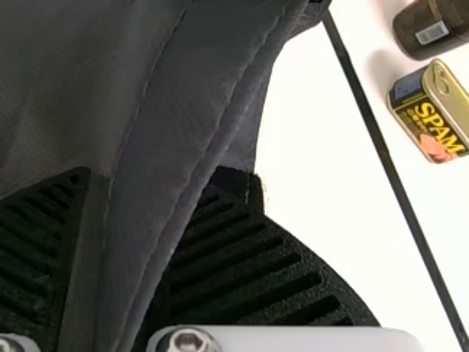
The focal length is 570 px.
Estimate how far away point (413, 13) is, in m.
0.583
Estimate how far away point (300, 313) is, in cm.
8.5
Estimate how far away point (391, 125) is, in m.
0.545
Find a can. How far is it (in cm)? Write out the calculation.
Location: (445, 122)
Endpoints: (408, 74), (468, 154)
Apparent size = √((468 − 408)² + (154 − 74)²) = 100 px
Actual size ≈ 9.6 cm
Distance from the camera = focal length × actual size ÷ apparent size = 570 × 9.6 ÷ 100 = 54.7 cm
